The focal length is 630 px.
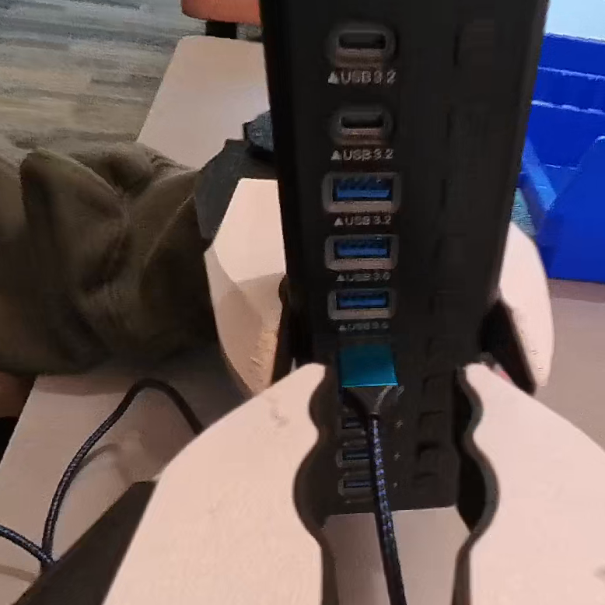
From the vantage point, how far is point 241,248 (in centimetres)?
18.1

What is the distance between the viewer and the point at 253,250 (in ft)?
0.59

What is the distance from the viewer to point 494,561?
7.3 cm

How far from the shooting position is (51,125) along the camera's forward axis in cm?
234.3

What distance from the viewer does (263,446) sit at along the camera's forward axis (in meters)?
0.10

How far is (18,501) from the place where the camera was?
266mm

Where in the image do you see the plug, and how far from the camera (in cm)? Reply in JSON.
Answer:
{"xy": [367, 366], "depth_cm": 14.8}

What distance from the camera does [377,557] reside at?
24.5cm

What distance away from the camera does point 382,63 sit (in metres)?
0.12
